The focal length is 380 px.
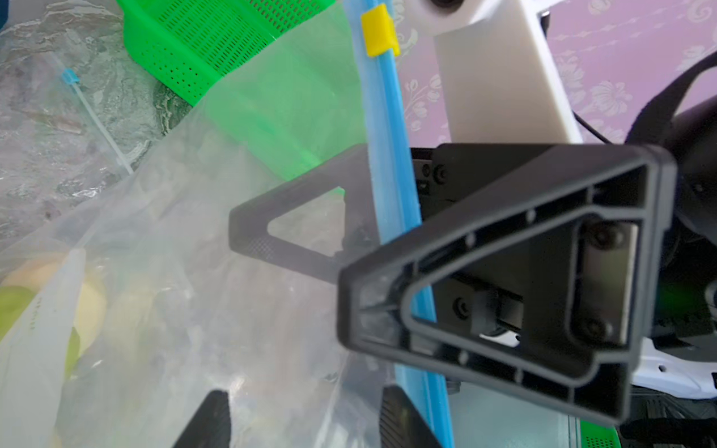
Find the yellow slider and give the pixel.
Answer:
(380, 30)

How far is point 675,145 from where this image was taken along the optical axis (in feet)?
0.551

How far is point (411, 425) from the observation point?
0.085m

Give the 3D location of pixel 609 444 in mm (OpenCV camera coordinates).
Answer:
(771, 640, 1384)

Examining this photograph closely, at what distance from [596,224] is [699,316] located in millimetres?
146

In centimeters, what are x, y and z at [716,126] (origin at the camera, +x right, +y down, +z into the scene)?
(12.9, -3.4, 15.6)

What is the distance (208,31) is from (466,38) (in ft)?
1.456

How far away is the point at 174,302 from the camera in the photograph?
35.9 centimetres

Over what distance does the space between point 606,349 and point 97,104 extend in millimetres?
432

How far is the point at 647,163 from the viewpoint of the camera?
97 millimetres

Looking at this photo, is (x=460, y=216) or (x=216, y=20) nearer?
(x=460, y=216)

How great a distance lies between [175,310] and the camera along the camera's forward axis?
0.357 m

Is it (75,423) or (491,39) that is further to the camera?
(75,423)

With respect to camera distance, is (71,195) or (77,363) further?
(71,195)

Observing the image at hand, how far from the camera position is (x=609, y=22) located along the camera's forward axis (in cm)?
48.8

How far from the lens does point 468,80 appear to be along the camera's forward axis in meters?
0.146

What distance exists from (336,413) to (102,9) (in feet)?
1.671

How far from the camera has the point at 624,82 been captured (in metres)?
0.530
